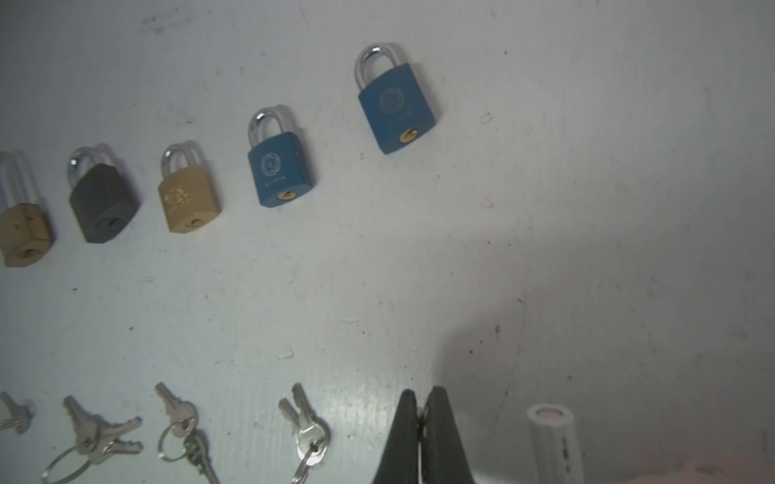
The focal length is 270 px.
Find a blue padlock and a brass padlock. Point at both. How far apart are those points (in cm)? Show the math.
Blue padlock: pixel (394, 103), depth: about 10.8 cm
Brass padlock: pixel (189, 202), depth: about 13.3 cm
Offset in the image plane: about 10.9 cm
Depth offset = 13.3 - 10.8 = 2.5 cm
Straight-line distance = sqrt(offset in the image plane^2 + depth offset^2) = sqrt(10.9^2 + 2.5^2) = 11.2 cm
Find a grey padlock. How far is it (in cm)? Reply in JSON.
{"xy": [103, 204], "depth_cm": 14.6}
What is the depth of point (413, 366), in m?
0.113
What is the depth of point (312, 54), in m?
0.131
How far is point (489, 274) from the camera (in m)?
0.107
